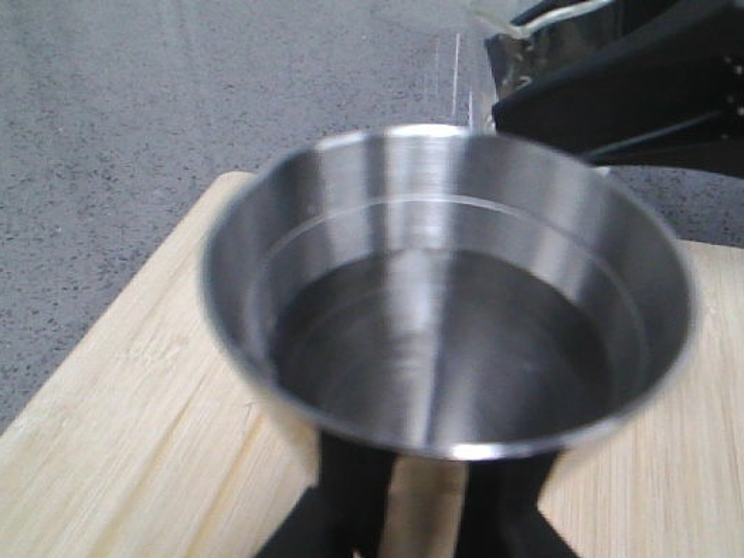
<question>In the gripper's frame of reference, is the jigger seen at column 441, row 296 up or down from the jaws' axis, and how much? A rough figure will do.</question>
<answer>Go 4 centimeters up.</answer>
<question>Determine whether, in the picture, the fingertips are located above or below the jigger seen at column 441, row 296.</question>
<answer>In the picture, the fingertips are below the jigger seen at column 441, row 296.</answer>
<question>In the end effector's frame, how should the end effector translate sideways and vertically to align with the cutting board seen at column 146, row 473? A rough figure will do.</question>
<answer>Shift 8 centimeters left and 4 centimeters down.</answer>
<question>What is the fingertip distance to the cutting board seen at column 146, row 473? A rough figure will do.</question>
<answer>12 centimeters, roughly.</answer>
